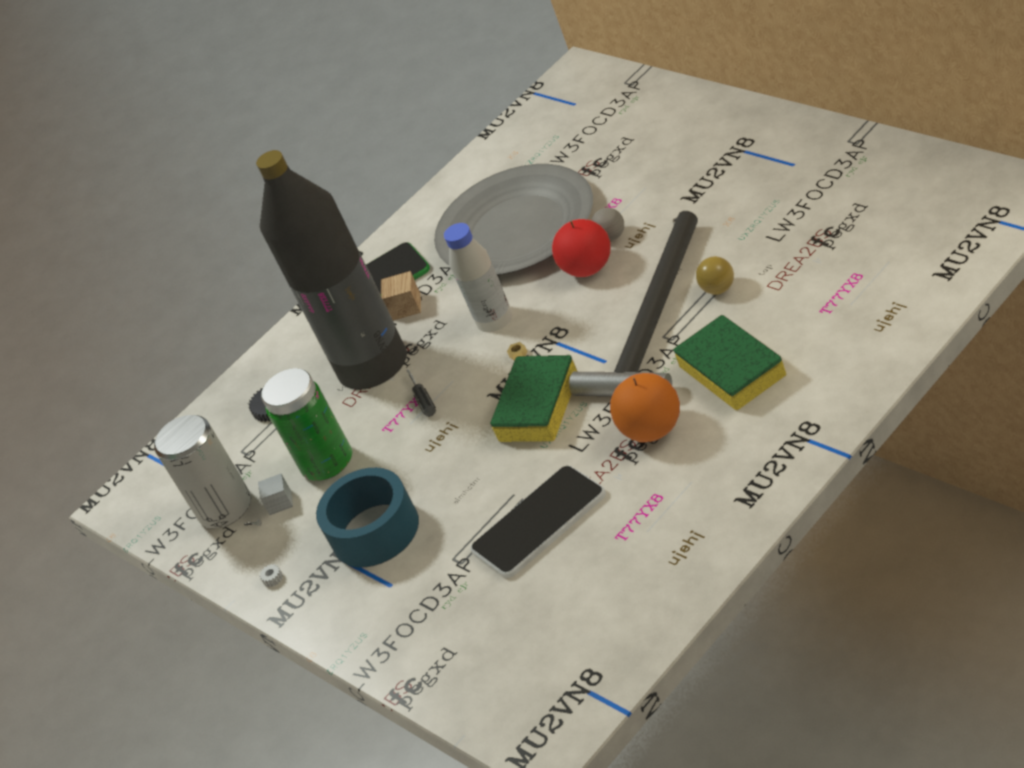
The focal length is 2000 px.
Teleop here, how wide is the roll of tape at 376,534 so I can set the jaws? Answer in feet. Approx. 0.3 ft.
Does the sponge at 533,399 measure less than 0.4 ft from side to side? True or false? True.
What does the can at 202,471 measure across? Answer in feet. Approx. 0.2 ft.
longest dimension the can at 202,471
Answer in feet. Approx. 0.4 ft.
